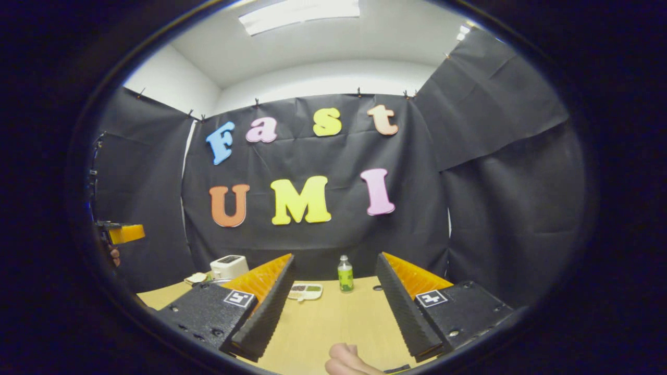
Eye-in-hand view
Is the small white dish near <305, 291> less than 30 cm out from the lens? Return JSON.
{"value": false}
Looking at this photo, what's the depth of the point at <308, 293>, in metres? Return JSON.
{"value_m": 0.593}
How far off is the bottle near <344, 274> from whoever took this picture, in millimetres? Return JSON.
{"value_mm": 605}
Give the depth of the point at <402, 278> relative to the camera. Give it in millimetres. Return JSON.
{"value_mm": 106}
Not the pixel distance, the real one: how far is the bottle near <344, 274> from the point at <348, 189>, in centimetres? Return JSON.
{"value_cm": 56.1}
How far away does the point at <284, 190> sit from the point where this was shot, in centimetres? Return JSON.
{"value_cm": 100.7}
